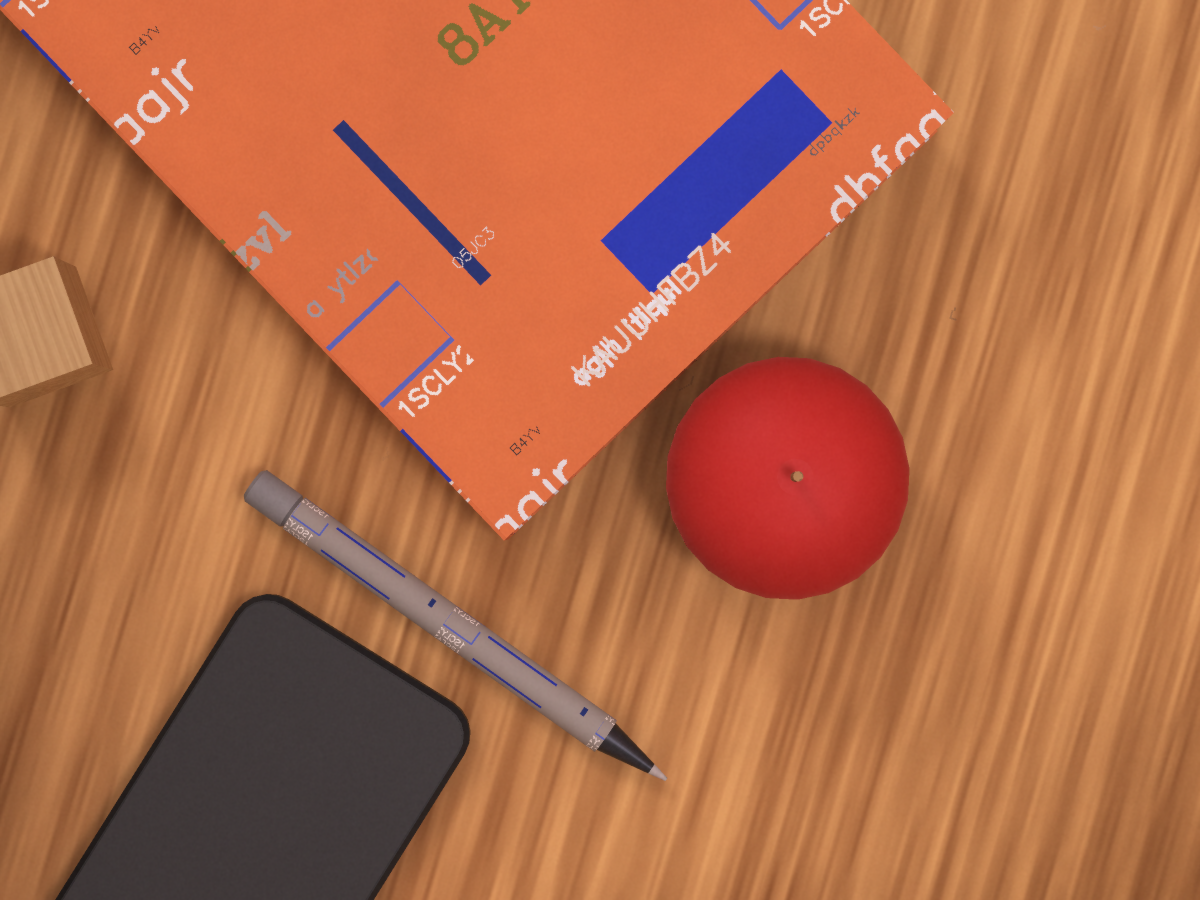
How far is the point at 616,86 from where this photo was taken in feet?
2.264

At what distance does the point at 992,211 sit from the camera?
72.4 cm

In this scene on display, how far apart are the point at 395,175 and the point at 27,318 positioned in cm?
10.3

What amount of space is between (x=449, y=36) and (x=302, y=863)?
0.733ft

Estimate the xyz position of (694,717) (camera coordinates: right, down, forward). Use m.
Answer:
(0.026, 0.073, 0.721)

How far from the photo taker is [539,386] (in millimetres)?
688

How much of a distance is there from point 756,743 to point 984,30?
20.4cm

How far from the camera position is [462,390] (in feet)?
2.258

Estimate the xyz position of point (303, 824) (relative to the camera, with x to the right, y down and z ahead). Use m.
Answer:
(-0.080, 0.101, 0.712)

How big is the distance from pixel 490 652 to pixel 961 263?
16.6 cm

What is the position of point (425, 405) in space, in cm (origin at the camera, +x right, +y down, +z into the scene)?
(-4.5, -1.2, 68.8)

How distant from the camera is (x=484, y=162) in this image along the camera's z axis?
690 mm

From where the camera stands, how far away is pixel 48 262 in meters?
0.693

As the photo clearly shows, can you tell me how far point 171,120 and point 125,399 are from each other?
0.081 m

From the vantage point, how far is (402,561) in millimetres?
722

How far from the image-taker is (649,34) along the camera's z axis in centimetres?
69.0

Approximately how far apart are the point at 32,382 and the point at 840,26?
0.230 metres

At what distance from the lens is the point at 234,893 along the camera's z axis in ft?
2.334
